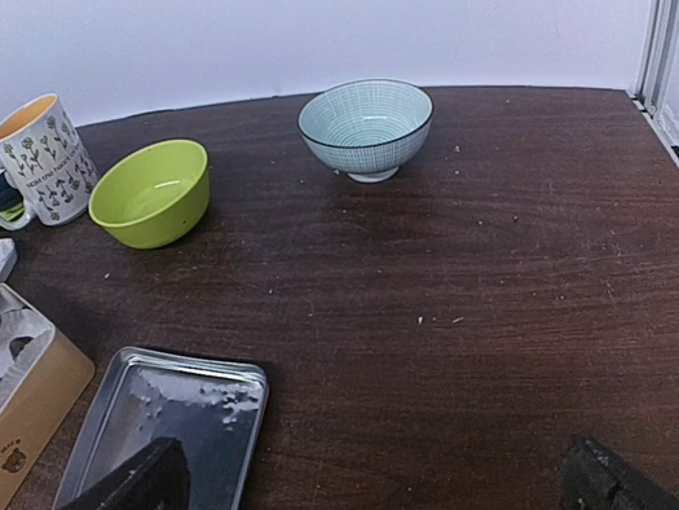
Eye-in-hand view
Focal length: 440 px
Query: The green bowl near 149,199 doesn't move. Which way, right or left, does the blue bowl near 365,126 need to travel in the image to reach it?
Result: left
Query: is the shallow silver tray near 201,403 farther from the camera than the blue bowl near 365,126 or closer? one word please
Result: closer
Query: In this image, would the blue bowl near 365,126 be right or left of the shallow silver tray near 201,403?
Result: right
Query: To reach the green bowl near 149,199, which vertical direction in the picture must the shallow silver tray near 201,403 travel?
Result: up
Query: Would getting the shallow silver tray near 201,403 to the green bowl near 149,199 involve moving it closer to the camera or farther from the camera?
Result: farther
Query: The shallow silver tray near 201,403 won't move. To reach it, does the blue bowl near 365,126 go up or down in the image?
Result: down
